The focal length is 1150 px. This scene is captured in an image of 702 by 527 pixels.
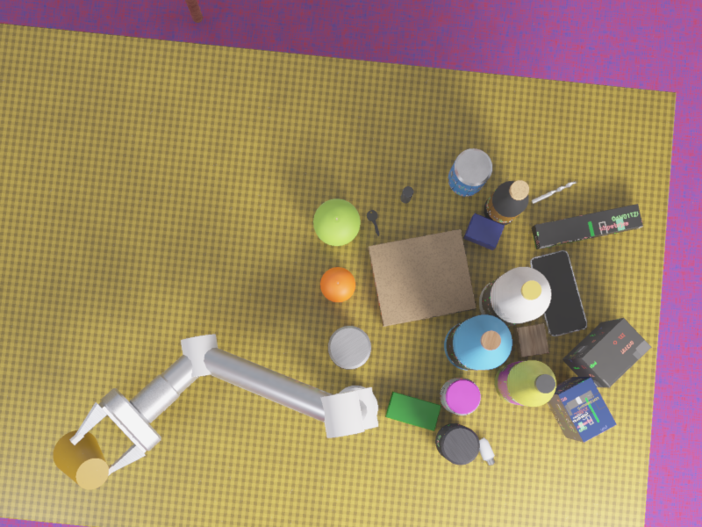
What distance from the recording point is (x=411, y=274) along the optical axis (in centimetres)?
205.5

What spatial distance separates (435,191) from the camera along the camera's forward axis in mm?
2105

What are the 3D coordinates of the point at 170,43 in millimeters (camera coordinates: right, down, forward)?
(-335, -408, 2126)

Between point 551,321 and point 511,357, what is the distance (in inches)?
3.90

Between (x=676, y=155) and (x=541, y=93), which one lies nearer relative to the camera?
(x=541, y=93)

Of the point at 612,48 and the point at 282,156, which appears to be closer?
the point at 282,156

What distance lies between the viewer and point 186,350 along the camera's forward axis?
192.4 cm

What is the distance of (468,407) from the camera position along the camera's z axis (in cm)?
197.2

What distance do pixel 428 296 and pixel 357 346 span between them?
0.17m

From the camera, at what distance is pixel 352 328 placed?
1969 millimetres

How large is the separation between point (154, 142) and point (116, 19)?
1.03m

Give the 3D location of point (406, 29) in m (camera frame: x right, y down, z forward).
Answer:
(0.147, -0.617, 3.025)

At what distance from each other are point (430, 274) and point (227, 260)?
36.9 centimetres

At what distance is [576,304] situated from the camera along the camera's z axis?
2079 millimetres

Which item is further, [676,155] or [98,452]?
[676,155]

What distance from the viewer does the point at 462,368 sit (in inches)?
80.04

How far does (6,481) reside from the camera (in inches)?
80.44
